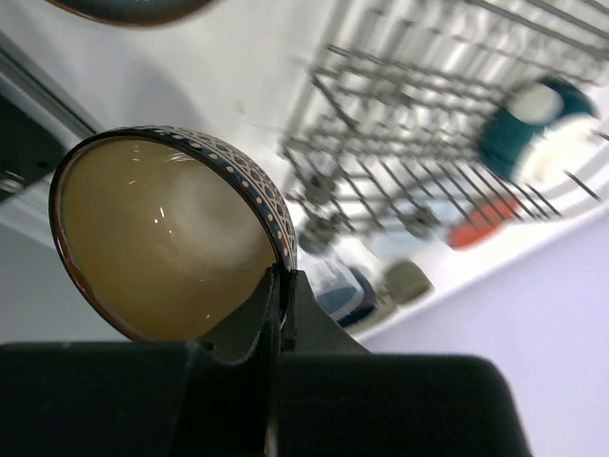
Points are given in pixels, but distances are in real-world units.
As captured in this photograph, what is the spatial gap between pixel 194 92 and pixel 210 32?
41 mm

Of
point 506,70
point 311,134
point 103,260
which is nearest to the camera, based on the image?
point 103,260

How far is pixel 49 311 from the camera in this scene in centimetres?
35.8

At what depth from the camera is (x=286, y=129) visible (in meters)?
0.30

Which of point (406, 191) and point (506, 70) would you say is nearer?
point (506, 70)

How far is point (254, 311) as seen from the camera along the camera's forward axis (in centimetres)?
9.6

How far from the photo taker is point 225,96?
10.24 inches

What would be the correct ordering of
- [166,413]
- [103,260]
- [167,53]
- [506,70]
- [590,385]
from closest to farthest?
[166,413]
[103,260]
[167,53]
[506,70]
[590,385]

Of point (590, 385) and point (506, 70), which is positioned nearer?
point (506, 70)

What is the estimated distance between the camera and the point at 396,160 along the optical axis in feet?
1.28

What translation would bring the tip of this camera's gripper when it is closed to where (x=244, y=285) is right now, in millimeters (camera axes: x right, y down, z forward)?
(-23, 9, 33)

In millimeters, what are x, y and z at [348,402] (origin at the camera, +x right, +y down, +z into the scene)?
(4, 14, 30)

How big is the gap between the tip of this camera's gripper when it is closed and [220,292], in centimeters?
5.4

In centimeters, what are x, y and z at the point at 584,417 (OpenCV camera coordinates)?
(54.5, 36.1, 71.5)

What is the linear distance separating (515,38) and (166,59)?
291 millimetres

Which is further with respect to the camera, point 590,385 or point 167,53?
point 590,385

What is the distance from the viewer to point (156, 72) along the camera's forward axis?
230 millimetres

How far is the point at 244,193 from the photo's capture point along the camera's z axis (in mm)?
130

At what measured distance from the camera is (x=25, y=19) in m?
0.19

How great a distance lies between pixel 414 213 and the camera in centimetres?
34.1

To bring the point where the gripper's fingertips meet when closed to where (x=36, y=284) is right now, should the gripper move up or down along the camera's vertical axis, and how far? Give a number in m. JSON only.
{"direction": "down", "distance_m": 0.029}

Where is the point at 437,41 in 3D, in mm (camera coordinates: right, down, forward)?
(106, -149, 291)

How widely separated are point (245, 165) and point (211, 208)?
4.3cm

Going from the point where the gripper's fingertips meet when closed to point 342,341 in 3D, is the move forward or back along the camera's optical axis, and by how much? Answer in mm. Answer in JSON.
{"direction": "back", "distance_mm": 71}

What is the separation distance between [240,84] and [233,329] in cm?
21.4

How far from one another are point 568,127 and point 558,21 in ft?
0.30

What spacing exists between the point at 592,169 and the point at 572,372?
16.51 inches
